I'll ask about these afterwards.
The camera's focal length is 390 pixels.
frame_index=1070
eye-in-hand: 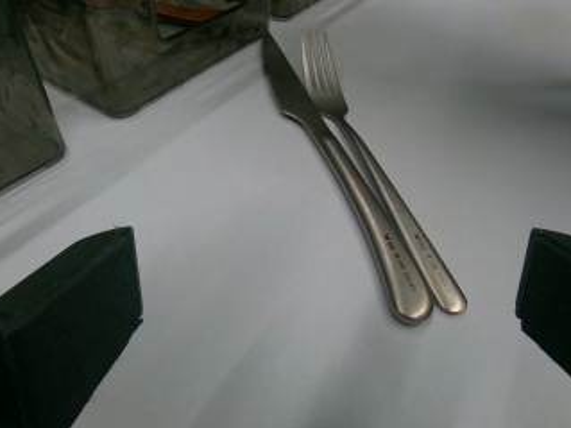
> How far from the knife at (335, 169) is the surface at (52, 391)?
6.3 inches
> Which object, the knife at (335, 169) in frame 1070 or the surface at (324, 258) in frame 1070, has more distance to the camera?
The knife at (335, 169) in frame 1070
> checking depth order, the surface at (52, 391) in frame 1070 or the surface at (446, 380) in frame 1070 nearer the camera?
The surface at (52, 391) in frame 1070
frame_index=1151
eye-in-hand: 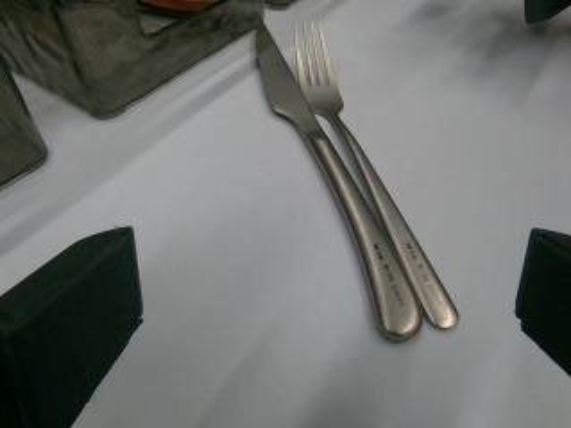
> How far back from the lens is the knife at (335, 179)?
7.3 inches
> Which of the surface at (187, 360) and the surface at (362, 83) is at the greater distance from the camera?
The surface at (362, 83)
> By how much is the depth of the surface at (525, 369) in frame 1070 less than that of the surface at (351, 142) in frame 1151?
2.4 inches
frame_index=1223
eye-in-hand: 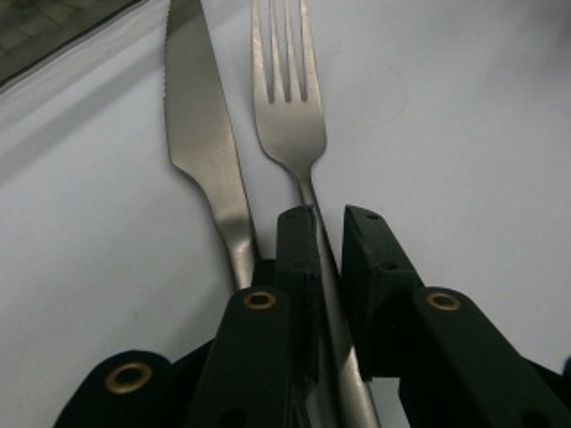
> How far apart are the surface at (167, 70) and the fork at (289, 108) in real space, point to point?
1.8 inches
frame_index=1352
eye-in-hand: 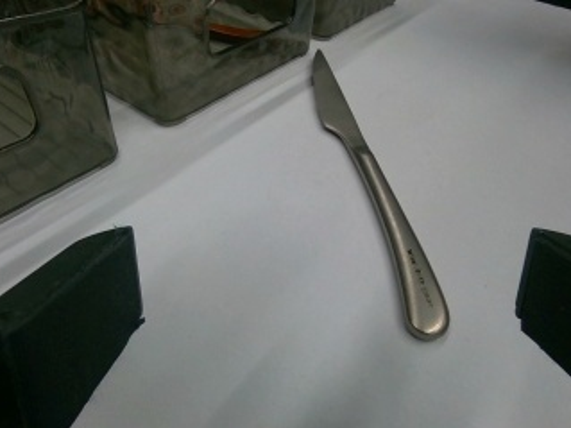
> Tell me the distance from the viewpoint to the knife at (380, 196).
7.8 inches
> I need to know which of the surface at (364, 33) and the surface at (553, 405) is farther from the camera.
The surface at (364, 33)
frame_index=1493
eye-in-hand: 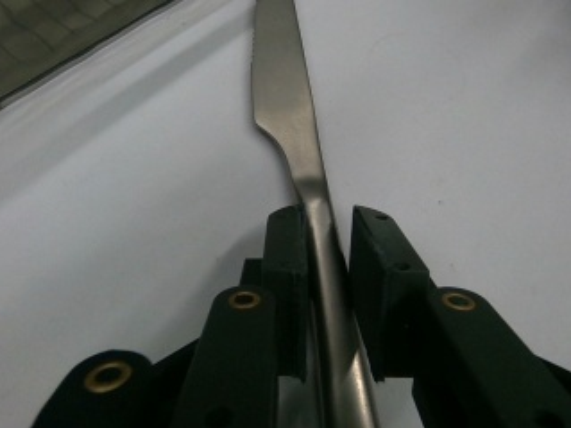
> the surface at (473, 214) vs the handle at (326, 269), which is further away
The surface at (473, 214)
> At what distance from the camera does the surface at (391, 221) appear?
3.5 inches
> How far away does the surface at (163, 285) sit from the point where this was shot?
4.3 inches
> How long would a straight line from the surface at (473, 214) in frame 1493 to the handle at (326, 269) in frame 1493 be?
2.4 inches
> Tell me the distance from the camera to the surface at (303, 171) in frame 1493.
4.8 inches
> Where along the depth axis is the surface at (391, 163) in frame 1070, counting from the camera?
8.4 inches
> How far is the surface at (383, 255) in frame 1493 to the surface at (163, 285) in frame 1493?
2.5 inches
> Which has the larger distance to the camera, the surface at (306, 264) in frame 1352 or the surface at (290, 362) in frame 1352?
The surface at (306, 264) in frame 1352
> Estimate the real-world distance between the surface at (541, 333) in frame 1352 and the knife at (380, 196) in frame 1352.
4.9 inches
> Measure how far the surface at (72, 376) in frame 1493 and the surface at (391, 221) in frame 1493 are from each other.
2.6 inches
